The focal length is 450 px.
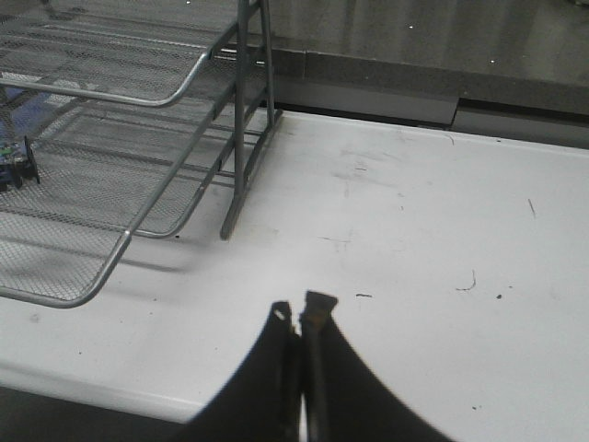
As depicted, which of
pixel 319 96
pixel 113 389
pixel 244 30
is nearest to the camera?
pixel 113 389

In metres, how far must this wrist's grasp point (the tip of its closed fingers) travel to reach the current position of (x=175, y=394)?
0.265

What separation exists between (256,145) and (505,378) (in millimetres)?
375

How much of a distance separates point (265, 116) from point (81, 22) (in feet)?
0.830

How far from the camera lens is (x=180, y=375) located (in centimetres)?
35.4

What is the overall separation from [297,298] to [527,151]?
1.391 feet

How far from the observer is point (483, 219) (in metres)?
0.519

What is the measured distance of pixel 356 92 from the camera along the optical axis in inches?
25.80

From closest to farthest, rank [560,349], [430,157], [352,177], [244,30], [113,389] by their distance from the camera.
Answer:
1. [113,389]
2. [560,349]
3. [244,30]
4. [352,177]
5. [430,157]

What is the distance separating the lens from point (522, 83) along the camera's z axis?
59.8cm

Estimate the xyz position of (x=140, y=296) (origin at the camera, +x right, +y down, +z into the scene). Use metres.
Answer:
(-0.136, 0.077, 0.409)

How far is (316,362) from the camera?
83 mm

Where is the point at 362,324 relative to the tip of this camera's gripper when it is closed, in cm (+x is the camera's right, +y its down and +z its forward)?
(5.9, 6.8, 28.2)

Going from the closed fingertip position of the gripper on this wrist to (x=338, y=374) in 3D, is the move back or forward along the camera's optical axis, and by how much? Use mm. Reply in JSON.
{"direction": "back", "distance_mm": 38}

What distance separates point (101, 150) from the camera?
1.846ft

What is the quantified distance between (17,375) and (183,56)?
0.295 metres

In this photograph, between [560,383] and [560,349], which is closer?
[560,383]

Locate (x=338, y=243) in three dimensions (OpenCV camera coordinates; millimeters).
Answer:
(49, 35, 477)

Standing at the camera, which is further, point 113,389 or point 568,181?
point 568,181

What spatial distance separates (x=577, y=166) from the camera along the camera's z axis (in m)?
0.615

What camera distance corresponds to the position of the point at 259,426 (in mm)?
64

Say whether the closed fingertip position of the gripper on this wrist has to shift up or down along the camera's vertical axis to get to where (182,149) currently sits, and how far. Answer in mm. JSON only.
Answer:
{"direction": "up", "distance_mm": 82}

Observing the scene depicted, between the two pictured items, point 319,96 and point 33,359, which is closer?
point 33,359

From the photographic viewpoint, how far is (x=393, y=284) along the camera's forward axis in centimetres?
43.7

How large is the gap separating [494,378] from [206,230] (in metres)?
0.299

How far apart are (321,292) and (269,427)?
366 mm

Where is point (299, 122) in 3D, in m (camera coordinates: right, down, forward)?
(0.012, -0.129, 0.668)
